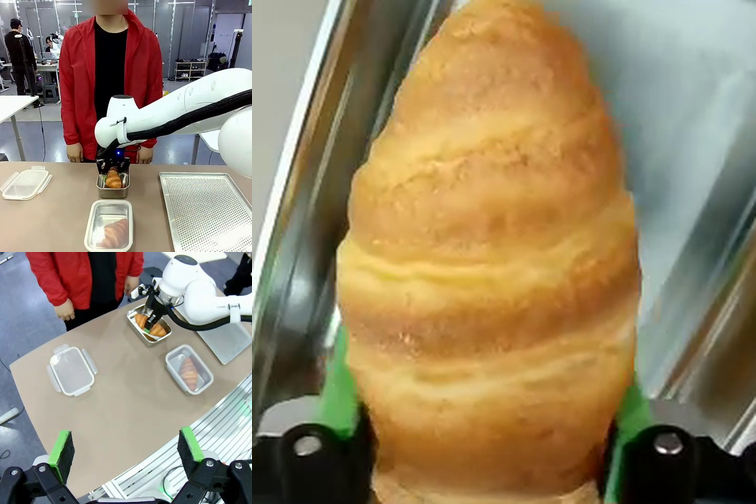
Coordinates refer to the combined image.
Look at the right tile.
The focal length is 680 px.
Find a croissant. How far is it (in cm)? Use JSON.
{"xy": [489, 287], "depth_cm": 10.2}
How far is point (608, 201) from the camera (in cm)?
10.9
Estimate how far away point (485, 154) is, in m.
0.103
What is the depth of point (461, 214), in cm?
10.3
